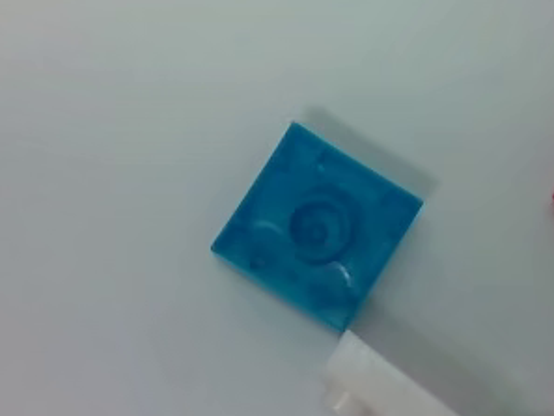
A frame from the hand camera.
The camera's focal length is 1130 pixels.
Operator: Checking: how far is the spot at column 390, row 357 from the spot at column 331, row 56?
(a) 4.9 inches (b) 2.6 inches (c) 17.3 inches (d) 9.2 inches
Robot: (b)
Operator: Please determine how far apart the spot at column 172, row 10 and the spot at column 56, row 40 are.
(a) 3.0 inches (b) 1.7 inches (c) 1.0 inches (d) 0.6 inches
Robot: (c)
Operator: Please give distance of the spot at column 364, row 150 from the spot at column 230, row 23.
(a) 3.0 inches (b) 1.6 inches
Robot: (b)
